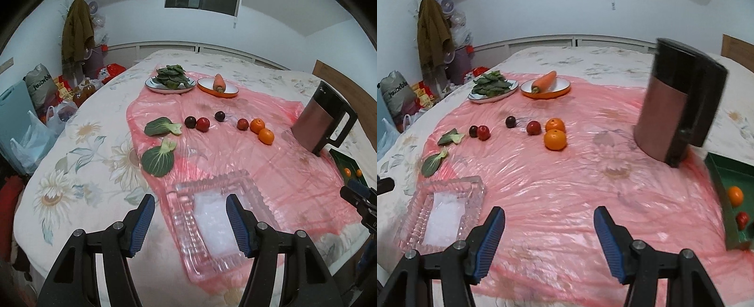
1. For this image, determine the depth of the wrinkled pink plastic sheet at 554,188. A rough figure will do.
269 mm
2. For this image, determine the depth of the bed at 612,60. A rough figure will do.
950 mm
3. For this image, determine the depth of pixel 639,237. A rough figure will do.
196 mm
4. For this image, determine the depth of the dark kettle at 679,101. A rough figure will do.
262 mm
5. For this image, determine the depth of pixel 657,220. A rough figure will do.
215 mm
6. For this image, determine the depth of pixel 480,103. A rough figure will do.
538 mm
